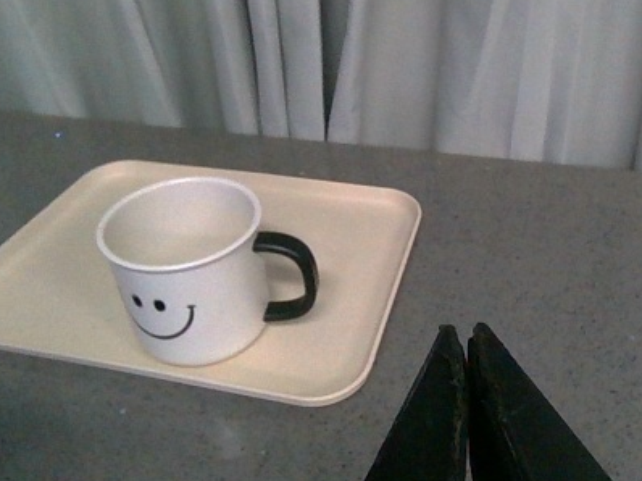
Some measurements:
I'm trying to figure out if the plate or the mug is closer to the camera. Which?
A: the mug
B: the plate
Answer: A
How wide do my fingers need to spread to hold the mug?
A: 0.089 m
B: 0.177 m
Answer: A
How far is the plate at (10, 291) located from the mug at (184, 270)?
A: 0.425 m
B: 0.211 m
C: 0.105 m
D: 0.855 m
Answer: B
